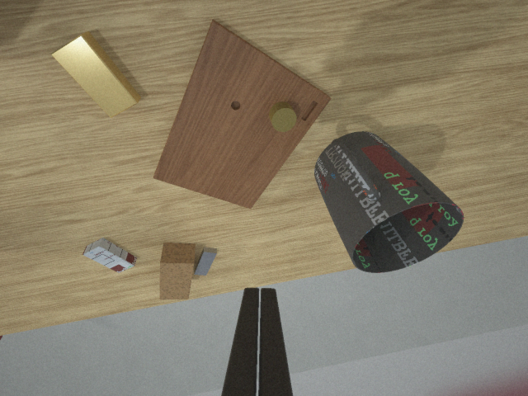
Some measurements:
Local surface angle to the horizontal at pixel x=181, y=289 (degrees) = 0 deg
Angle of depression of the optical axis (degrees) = 47 deg
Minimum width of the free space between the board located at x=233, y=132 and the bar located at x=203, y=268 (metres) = 0.10 m
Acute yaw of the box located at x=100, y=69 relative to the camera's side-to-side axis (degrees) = 67 deg
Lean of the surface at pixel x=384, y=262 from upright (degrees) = 0 deg
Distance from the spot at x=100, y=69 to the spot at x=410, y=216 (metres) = 0.31 m
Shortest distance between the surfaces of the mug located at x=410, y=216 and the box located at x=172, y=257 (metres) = 0.19 m
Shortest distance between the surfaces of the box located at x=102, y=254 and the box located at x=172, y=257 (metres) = 0.04 m
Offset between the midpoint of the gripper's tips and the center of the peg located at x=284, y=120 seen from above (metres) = 0.05 m
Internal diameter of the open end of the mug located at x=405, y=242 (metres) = 0.09 m
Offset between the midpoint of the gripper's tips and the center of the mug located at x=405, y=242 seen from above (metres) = 0.15 m
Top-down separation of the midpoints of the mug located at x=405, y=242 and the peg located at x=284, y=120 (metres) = 0.12 m
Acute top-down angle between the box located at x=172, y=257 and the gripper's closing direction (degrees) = 76 deg
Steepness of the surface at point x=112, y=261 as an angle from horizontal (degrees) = 0 deg
